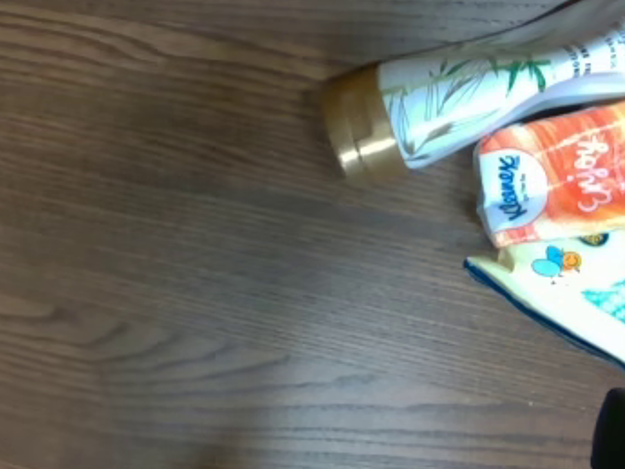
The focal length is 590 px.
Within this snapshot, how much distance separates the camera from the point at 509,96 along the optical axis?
0.719 feet

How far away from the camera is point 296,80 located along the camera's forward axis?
0.909ft

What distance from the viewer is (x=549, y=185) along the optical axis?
0.24 m

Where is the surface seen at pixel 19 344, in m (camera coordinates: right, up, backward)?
(-0.175, -0.066, -0.341)

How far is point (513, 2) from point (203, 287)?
0.20 metres

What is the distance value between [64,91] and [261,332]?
163mm

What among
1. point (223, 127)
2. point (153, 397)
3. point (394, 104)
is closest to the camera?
point (394, 104)

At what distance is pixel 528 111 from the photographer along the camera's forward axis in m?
0.23

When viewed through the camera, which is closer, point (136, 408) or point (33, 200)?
point (33, 200)

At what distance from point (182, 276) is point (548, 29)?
214 mm

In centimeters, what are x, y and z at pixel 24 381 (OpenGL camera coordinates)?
(-17.5, -8.9, -34.9)

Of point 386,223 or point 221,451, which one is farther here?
point 221,451

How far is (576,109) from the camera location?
0.24m

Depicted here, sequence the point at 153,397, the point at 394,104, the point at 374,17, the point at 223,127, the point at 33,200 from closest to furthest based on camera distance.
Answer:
the point at 394,104, the point at 374,17, the point at 223,127, the point at 33,200, the point at 153,397

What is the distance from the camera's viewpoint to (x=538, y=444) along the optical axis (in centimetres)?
33.3

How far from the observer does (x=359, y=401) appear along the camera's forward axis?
1.094ft

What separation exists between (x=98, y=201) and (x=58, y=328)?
0.09 m

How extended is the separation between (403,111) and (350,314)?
12.5cm

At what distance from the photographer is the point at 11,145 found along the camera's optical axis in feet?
0.98

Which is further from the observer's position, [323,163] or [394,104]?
[323,163]

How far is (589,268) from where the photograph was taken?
0.837 ft

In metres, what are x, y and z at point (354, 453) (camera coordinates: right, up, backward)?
(0.023, -0.126, -0.346)

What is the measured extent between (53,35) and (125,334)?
0.542 feet
